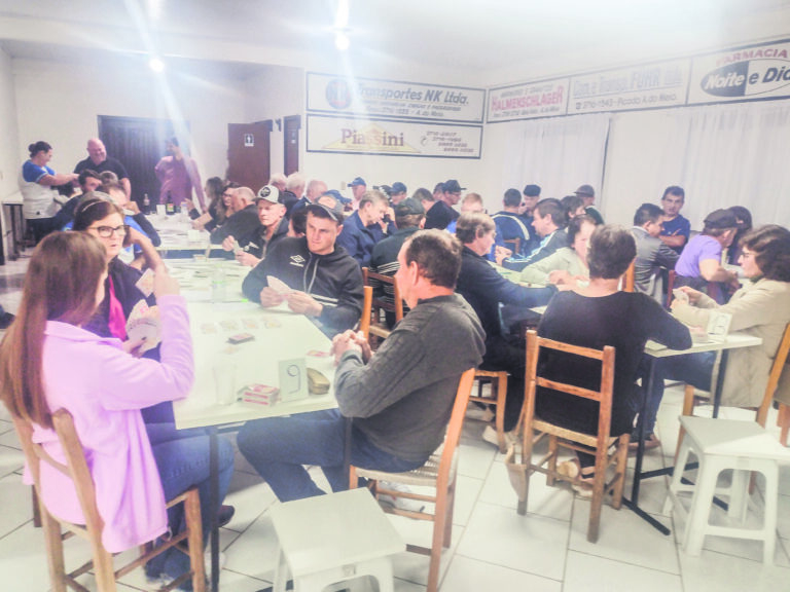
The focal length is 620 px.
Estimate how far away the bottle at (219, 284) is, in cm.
335.9
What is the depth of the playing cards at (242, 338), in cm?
259.6
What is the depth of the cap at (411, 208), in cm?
400.1
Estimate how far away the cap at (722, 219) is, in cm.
440.0
